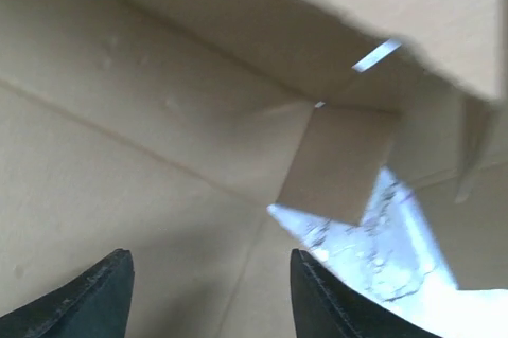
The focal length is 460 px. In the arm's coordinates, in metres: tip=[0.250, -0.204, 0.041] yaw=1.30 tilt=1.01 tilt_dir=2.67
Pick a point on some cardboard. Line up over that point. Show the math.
Cardboard: pixel (51, 94)
Going straight down, the gripper lands at: (189, 258)
Offset right in the picture ≈ -0.052 m
Offset up in the picture ≈ 0.059 m
Picture right, in the arm's axes = (cos(yaw), sin(yaw)) = (cos(1.30), sin(1.30)) = (0.267, 0.964)
Picture up, in the arm's axes = (-sin(yaw), cos(yaw)) = (-0.964, 0.267)
Move = offset right × picture right + offset up × picture up = -0.052 × (0.267, 0.964) + 0.059 × (-0.964, 0.267) = (-0.071, -0.034) m
New position = tip + move = (0.250, -0.204) + (-0.071, -0.034) = (0.179, -0.238) m
Distance to move = √((-0.071)² + (-0.034)²) = 0.079 m
Lined up before the move (within 0.02 m)? 0.079 ≥ 0.02, so no
